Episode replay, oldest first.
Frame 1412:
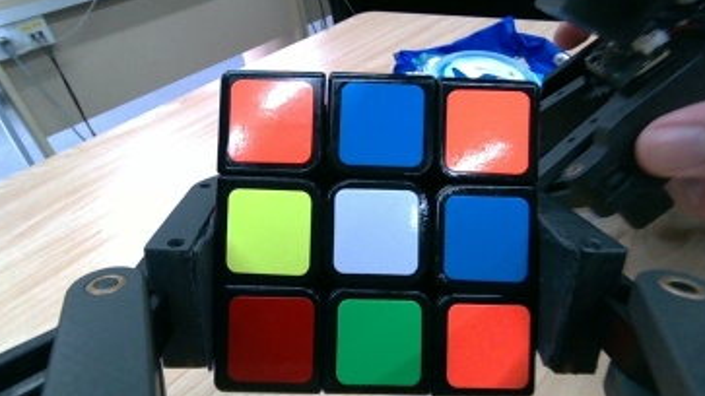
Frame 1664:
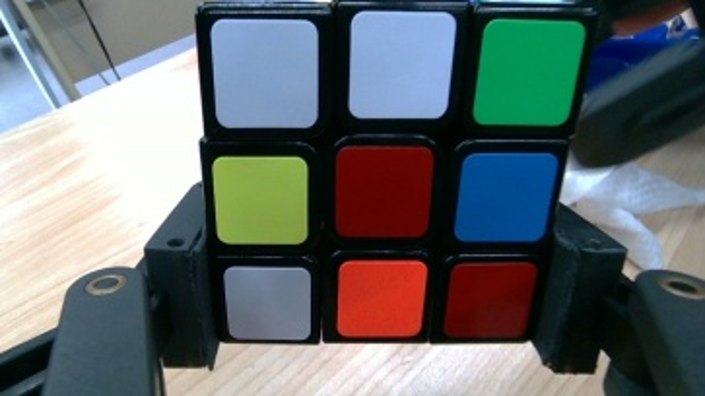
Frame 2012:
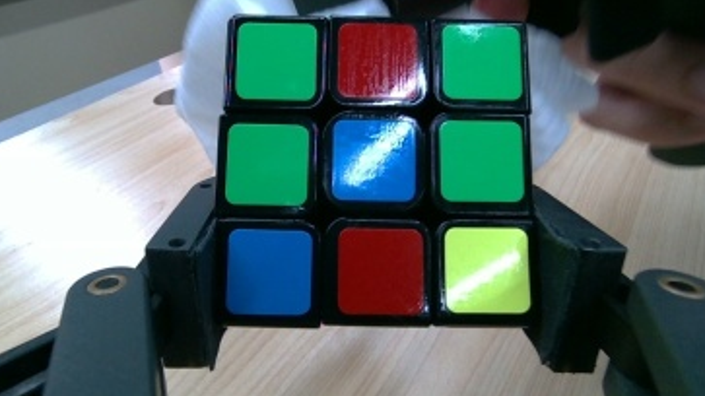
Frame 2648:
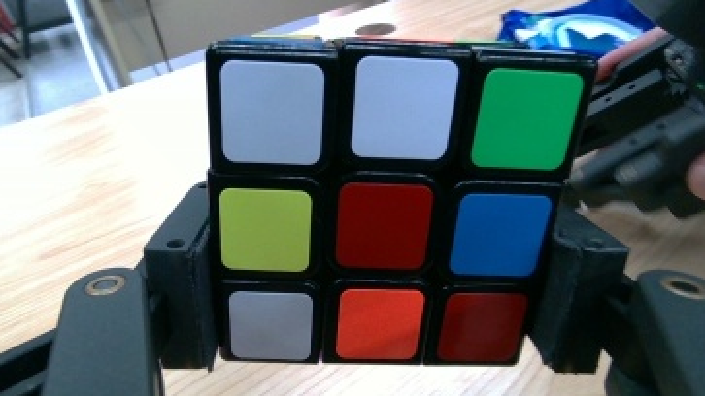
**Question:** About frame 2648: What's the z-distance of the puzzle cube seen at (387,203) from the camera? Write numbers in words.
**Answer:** Eight centimetres.

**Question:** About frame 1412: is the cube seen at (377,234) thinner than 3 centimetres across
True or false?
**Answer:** False.

